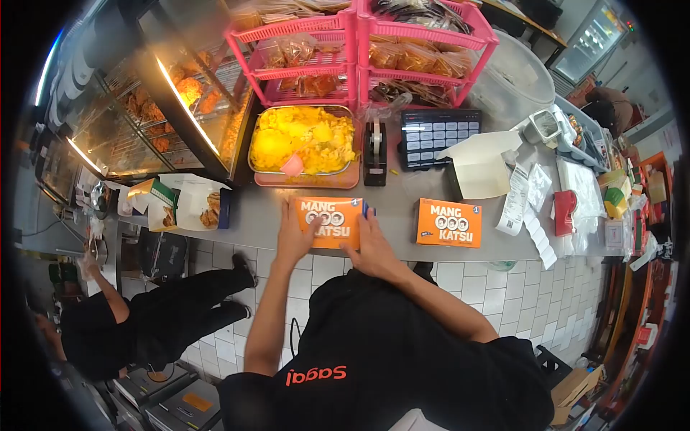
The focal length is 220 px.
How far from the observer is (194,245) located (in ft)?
4.452

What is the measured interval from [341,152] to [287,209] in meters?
0.192

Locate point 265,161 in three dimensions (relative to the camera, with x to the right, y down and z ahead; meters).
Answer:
(-0.231, -0.135, 0.561)

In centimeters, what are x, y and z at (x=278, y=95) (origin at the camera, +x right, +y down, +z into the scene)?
(-24.6, -39.1, 65.0)

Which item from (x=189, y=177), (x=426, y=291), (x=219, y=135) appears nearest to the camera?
(x=426, y=291)

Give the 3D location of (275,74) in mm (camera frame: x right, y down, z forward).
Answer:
(-197, -358, 474)

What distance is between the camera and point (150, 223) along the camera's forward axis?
1.892 ft

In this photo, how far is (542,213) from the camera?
0.541m

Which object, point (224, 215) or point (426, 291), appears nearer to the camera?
point (426, 291)

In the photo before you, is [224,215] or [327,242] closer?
[327,242]

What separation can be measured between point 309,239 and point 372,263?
0.158 metres

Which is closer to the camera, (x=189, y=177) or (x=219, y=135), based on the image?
(x=219, y=135)

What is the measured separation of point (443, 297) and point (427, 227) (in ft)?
0.600

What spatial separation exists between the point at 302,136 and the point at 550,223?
862 millimetres

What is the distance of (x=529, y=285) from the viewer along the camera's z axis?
124.9cm

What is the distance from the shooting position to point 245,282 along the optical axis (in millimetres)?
1366

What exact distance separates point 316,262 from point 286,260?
99.0 cm

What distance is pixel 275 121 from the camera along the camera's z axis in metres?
0.548

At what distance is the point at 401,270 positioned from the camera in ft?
1.315

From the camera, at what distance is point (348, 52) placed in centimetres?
40.3

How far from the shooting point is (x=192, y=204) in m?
0.613

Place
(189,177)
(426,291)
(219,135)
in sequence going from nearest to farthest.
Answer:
(426,291), (219,135), (189,177)

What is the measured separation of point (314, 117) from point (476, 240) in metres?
0.521
